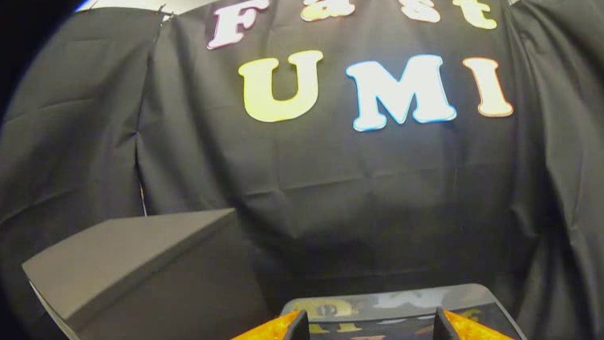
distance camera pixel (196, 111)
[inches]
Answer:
It's roughly 38.1 inches from the lens.
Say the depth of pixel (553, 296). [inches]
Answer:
Depth: 19.3 inches.
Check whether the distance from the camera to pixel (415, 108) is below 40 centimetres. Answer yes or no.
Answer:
no
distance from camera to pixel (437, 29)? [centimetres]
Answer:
The depth is 80.4 centimetres.
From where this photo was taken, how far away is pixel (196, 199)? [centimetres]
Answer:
94.8 centimetres.
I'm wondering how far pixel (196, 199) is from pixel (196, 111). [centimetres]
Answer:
Straight line: 38.5 centimetres.
